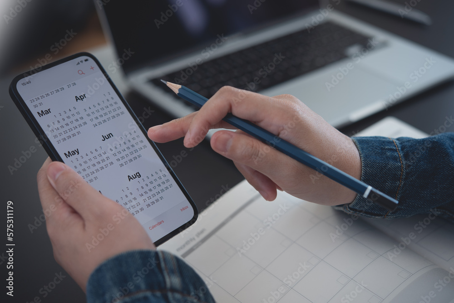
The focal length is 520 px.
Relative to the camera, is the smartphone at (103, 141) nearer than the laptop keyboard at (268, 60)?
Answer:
Yep
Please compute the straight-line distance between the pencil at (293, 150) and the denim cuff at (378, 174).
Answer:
Looks like 8 cm.
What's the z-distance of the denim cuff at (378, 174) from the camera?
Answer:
It's about 39 cm away.
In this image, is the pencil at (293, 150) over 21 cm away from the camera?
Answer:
Yep
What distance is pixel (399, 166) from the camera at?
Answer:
It's about 40 cm away.
